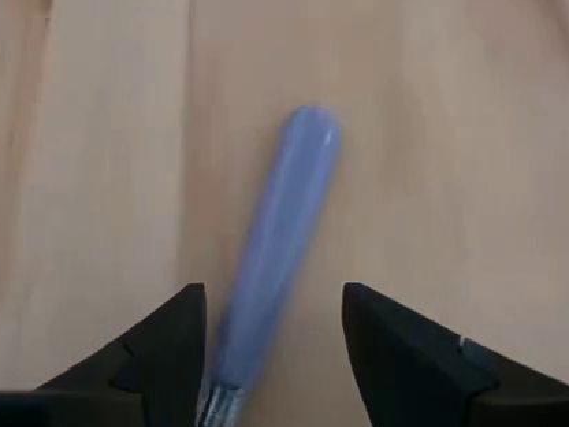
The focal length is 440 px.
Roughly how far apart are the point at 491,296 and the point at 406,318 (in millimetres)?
56

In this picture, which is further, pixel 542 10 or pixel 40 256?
pixel 542 10

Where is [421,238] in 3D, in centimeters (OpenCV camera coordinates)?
(4.0, 0.7, 13.4)

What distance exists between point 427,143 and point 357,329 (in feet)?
0.239

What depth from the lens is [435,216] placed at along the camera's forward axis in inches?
5.40

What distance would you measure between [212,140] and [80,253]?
0.166 ft

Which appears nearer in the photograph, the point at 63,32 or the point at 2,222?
the point at 2,222

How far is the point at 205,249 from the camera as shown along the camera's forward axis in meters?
0.122

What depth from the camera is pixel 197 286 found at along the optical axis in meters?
0.100

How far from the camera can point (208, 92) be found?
5.50 inches

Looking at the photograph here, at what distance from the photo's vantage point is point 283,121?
140mm

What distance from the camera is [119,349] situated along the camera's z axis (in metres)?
0.067

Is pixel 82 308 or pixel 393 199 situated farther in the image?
pixel 393 199

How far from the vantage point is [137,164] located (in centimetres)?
12.7

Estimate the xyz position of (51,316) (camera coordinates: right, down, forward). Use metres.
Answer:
(-0.061, 0.027, 0.109)

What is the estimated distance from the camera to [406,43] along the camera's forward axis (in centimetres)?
15.9

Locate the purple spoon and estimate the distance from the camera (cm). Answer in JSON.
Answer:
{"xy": [270, 234], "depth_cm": 12.1}

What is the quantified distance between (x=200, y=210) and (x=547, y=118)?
0.119 meters
